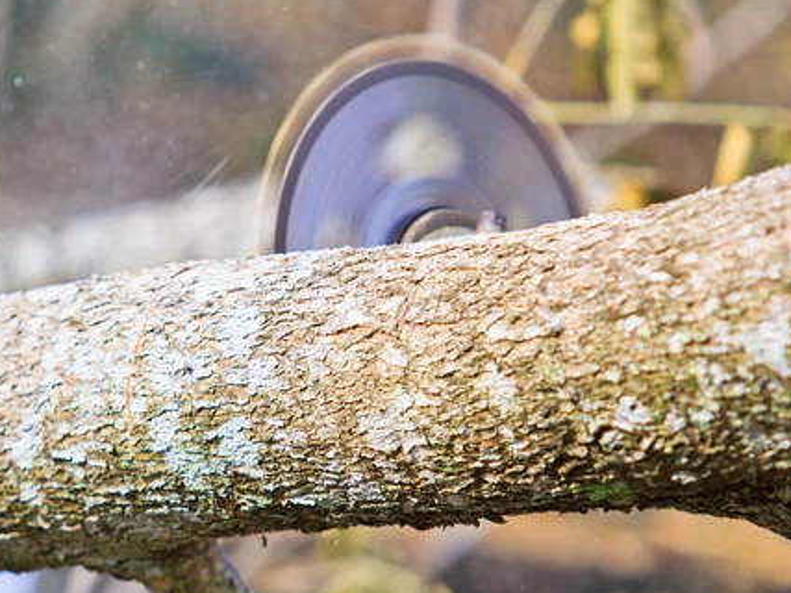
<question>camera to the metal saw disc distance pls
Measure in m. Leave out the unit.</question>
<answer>0.580</answer>
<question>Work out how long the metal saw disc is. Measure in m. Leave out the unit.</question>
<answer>0.113</answer>
